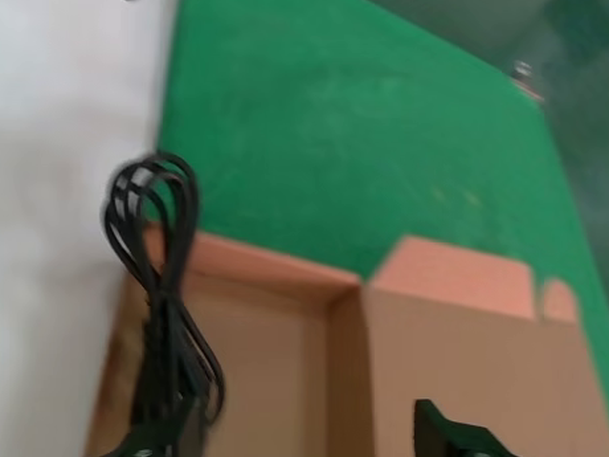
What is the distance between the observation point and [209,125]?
486 millimetres

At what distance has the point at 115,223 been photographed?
0.33 m

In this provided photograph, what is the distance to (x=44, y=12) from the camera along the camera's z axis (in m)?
0.45

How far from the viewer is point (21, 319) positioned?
1.089 ft

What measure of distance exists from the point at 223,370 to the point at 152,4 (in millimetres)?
381

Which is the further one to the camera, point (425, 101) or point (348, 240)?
point (425, 101)

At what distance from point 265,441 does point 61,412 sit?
0.460 feet

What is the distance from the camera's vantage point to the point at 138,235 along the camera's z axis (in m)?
0.33

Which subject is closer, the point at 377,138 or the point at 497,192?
the point at 377,138

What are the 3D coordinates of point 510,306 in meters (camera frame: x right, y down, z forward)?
(0.185, 0.070, 0.470)

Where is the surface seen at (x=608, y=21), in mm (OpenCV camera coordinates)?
(2086, -1419, 3561)

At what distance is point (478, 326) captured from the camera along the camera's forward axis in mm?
449

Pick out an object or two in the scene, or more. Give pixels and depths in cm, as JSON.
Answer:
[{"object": "box wall", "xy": [118, 354], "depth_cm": 35.0}]

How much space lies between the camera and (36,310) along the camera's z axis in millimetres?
339

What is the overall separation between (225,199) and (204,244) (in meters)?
0.09

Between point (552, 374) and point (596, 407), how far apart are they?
0.05 meters

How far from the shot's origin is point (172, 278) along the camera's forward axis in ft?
1.09

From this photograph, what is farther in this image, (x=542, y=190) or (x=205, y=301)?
(x=542, y=190)
